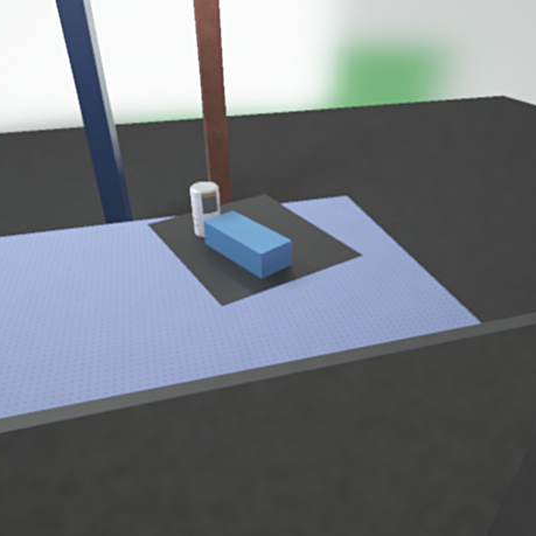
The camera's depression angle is 32 deg.
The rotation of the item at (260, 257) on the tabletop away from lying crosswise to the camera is 49 deg.
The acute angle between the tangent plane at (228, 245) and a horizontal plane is 90 deg.
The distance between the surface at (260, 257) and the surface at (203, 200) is 23 centimeters.
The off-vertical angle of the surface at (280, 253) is 0 deg.
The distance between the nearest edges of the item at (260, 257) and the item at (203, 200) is 1 centimeter.
